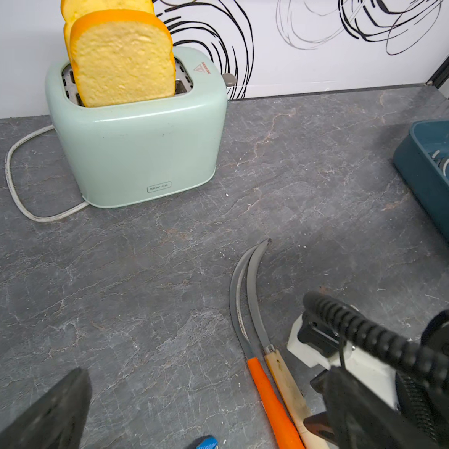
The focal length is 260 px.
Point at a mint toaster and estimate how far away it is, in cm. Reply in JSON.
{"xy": [136, 150], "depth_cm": 32.5}
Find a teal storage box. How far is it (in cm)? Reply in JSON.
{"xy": [436, 206], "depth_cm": 47.1}
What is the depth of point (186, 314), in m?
0.354
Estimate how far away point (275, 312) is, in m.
0.371
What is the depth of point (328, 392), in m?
0.094
